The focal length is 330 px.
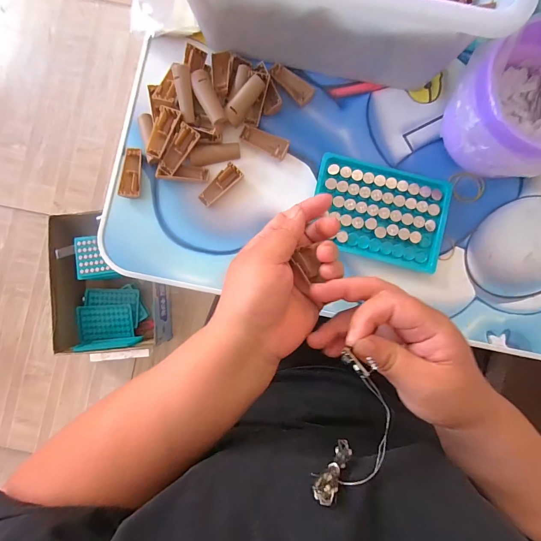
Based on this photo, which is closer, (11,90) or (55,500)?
(55,500)

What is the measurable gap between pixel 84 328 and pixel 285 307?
73.6 centimetres

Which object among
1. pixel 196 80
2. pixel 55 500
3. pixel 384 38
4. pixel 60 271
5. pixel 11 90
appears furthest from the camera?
pixel 11 90

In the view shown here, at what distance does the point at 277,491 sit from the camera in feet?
0.632

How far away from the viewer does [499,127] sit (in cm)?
25.0

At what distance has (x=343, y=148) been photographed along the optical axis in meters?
0.331

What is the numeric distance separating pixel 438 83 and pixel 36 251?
3.067ft

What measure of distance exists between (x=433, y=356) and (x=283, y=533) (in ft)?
0.444

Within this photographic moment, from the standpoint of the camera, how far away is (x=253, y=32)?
0.312 m

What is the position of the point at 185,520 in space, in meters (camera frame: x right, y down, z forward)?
(-0.045, 0.132, 0.173)

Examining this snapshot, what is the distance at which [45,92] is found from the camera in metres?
0.863

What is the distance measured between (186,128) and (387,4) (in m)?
0.192

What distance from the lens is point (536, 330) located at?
323 mm

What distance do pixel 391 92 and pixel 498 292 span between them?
0.758ft

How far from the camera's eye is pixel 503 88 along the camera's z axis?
0.988ft

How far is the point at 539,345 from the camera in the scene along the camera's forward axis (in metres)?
0.322

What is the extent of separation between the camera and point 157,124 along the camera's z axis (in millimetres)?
315

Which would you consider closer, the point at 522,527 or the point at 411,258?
the point at 522,527

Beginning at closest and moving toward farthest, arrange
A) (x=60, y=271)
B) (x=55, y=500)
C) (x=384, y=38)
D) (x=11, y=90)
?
(x=55, y=500) < (x=384, y=38) < (x=60, y=271) < (x=11, y=90)

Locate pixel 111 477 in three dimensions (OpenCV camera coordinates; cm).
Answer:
(-10.3, 13.4, 21.2)

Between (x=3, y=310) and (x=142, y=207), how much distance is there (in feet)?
2.513

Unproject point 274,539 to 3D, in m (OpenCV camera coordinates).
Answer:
(0.002, 0.137, 0.167)
